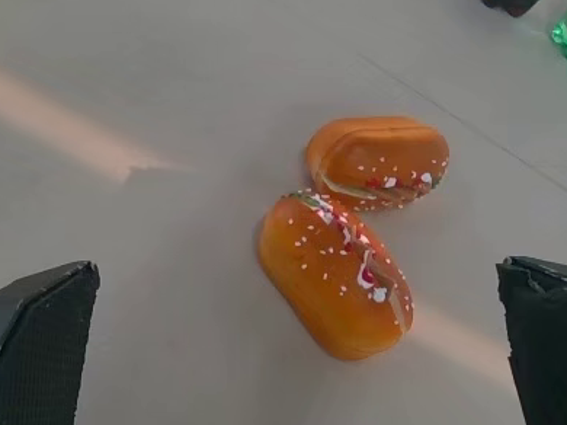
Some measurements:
Depth of point (316, 237) from the viewer, in millimeters? Just the number.
Answer: 220
Depth of point (218, 136) from the viewer, in millimeters? Just the number.
Answer: 277
Depth of point (138, 149) from the viewer, in millimeters? Just the number.
Answer: 252
Depth of point (535, 332) from the viewer, in millimeters? Just the number.
Answer: 88
Depth of point (399, 207) from the viewer, in millimeters? Just the number.
Answer: 280
Depth of point (335, 335) from the viewer, in millimeters? Just the number.
Answer: 213
Please tell me the depth of point (90, 108) as seen from the camera. Give it in millimeters. Just the number.
Answer: 256
Give an estimate of the distance between point (138, 149) and point (335, 335). Give it in millimeters. Just the number.
Answer: 118
